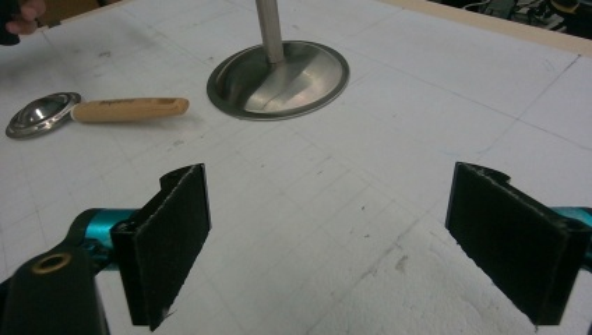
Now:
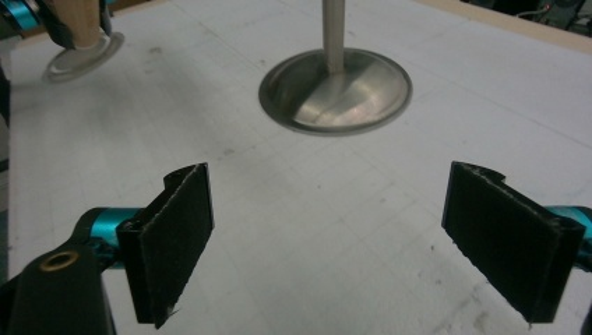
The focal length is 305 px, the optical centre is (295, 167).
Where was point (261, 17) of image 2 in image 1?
[210, 17]
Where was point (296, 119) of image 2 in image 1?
[245, 108]
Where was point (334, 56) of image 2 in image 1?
[273, 47]
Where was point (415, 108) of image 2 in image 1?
[352, 89]
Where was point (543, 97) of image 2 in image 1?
[464, 72]
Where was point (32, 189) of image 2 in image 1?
out of view
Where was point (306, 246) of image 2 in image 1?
[250, 218]
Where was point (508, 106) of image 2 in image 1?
[434, 82]
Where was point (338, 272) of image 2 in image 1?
[278, 238]
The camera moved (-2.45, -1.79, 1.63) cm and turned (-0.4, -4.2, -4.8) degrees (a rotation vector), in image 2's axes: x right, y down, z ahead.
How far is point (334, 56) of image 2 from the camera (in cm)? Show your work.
Same point in image 1: (273, 47)
Lens distortion: small
Corrected for the turn = (273, 47) rotated by (0.4, 4.2, 4.8) degrees = (306, 44)
Shift in x = 306 - 334 = -28 px
Pixels from centre = 306 - 295 = 11 px
Depth = (focal length * move right - pixels from centre * move ahead) / shift = (305 * (-2.45) - 11 * 1.63) / (-28) = (-747.25 - 17.93) / (-28) = -765.18 / (-28) = 27.3 cm
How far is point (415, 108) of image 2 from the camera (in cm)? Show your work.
Same point in image 1: (352, 89)
Lens distortion: small
Corrected for the turn = (352, 89) rotated by (0.4, 4.2, 4.8) degrees = (382, 91)
Shift in x = 382 - 415 = -33 px
Pixels from centre = 382 - 295 = 87 px
Depth = (focal length * move right - pixels from centre * move ahead) / shift = (305 * (-2.45) - 87 * 1.63) / (-33) = (-747.25 - 141.81) / (-33) = -889.06 / (-33) = 26.9 cm
